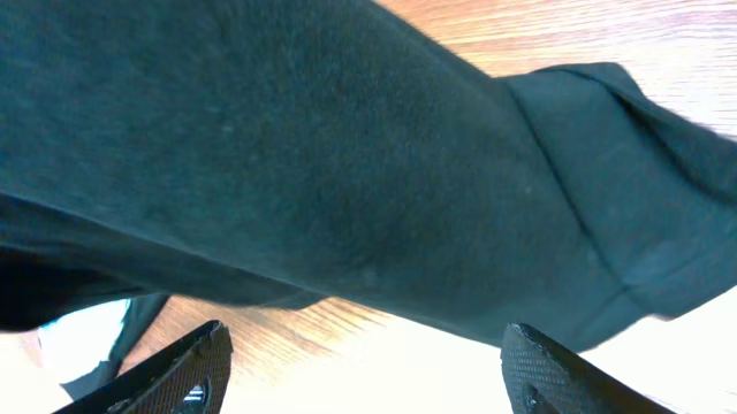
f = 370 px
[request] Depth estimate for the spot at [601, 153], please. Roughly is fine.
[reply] Around 23 centimeters
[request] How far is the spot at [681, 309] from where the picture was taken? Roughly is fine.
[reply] Around 20 centimeters
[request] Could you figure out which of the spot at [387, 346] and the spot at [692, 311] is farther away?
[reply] The spot at [387, 346]
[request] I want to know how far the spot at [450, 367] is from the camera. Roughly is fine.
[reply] Around 26 centimeters
